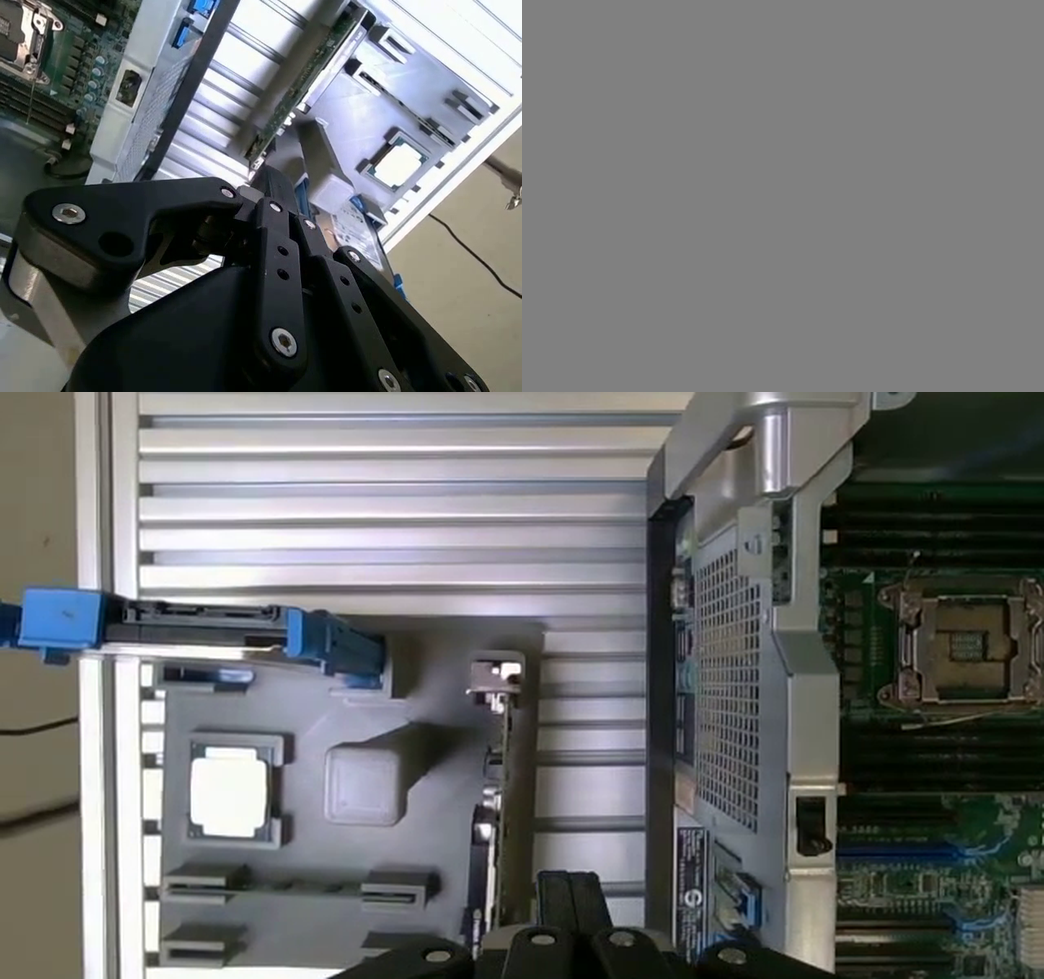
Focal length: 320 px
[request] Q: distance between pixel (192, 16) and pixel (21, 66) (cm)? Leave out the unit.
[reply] 17.4
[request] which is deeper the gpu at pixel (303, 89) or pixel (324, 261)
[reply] gpu at pixel (303, 89)
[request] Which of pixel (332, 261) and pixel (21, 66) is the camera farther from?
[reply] pixel (21, 66)
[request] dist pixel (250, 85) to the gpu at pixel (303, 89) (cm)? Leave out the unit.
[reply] 8.9
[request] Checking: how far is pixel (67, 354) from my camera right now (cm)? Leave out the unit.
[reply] 6.1
